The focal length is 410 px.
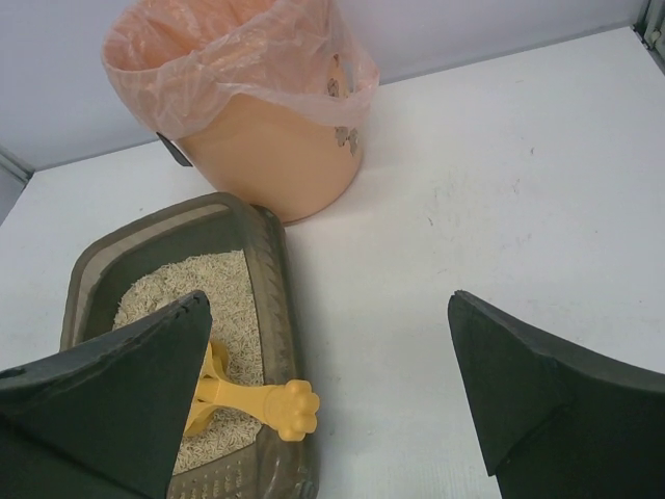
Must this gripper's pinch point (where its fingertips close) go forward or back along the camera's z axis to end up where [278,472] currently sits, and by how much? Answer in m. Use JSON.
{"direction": "forward", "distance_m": 0.133}

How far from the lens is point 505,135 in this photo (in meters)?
0.50

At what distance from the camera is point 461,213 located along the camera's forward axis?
0.46 metres

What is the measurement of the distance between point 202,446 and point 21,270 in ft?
1.68

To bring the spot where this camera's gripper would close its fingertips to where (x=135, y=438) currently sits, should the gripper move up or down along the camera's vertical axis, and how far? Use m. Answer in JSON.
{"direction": "down", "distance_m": 0.026}

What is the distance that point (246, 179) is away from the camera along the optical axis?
1.465 feet

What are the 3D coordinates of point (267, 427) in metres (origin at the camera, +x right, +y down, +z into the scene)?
(-0.049, 0.130, 0.298)

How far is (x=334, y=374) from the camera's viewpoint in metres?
0.40

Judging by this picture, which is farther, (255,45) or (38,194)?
(38,194)

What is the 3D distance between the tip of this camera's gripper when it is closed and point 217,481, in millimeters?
253

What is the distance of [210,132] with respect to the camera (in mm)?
387

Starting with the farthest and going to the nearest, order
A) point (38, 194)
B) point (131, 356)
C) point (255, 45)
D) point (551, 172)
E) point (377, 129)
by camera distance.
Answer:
1. point (38, 194)
2. point (377, 129)
3. point (551, 172)
4. point (255, 45)
5. point (131, 356)

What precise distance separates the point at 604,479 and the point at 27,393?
0.312 feet

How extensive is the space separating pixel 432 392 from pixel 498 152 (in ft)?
0.99

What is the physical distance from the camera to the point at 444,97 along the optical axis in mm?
581

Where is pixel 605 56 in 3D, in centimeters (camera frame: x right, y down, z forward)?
(35.9, -25.9, 52.9)

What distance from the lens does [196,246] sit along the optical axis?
515mm

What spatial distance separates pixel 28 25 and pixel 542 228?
0.79 m

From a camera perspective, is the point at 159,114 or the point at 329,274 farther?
the point at 329,274

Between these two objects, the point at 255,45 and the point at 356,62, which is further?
the point at 356,62

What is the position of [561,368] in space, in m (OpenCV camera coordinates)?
(0.045, 0.023, 0.080)

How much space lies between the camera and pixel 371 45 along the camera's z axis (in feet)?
2.02

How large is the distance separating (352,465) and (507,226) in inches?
11.23

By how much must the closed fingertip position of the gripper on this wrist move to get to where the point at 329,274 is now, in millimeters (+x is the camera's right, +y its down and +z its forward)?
(-4, 8, 321)

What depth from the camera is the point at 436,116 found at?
56.2 cm

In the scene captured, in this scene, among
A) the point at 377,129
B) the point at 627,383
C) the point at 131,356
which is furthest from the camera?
the point at 377,129

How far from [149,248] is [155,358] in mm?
445
